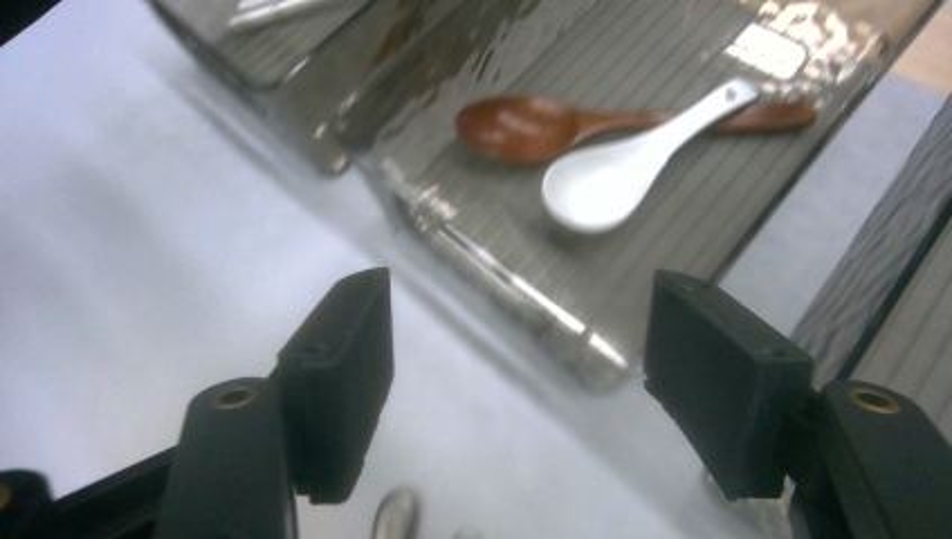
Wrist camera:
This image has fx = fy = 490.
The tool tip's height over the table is 124 millimetres.
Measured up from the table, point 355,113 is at 38 millimetres.
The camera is 232 millimetres above the table.
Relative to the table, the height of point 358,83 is 48 millimetres.
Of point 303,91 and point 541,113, point 541,113 is lower.
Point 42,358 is 0 millimetres above the table.
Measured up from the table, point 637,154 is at 16 millimetres.
